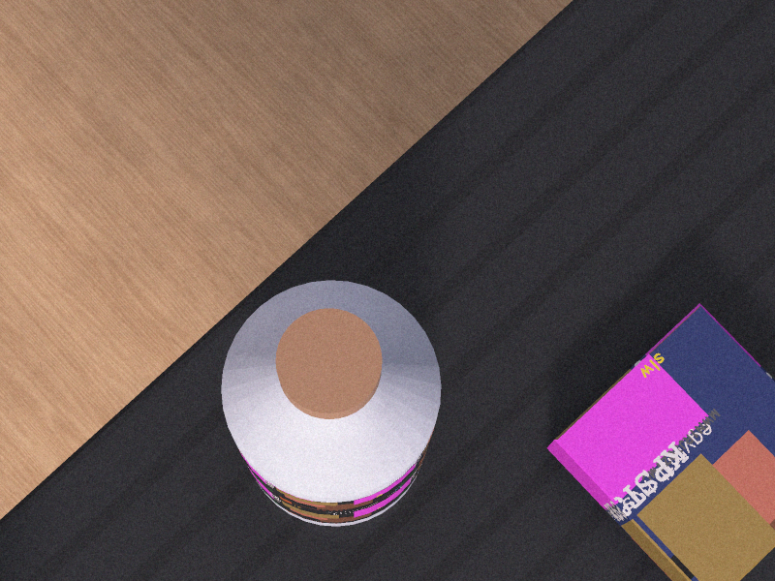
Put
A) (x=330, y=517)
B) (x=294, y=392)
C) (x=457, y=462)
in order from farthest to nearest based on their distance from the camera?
1. (x=457, y=462)
2. (x=330, y=517)
3. (x=294, y=392)

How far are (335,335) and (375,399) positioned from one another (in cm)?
2.9

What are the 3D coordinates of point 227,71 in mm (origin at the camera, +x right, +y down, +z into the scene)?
(-147, -202, 1676)

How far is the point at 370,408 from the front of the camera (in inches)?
20.99

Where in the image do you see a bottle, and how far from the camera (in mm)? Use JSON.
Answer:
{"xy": [331, 400], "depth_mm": 511}

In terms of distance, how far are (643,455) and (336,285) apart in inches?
5.92

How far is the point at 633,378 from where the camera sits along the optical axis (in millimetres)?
658

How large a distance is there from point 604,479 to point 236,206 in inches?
40.64

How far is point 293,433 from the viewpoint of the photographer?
538mm

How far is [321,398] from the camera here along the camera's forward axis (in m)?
0.511

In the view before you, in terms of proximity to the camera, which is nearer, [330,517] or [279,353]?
[279,353]

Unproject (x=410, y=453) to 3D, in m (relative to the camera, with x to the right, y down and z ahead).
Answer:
(0.007, 0.050, 0.557)

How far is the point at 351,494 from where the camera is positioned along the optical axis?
55.7 cm

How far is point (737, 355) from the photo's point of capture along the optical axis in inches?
25.99

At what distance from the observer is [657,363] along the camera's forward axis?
659 millimetres

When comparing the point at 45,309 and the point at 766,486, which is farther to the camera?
the point at 45,309

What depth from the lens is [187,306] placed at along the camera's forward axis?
1.631m

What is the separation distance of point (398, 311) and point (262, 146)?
111.2 cm
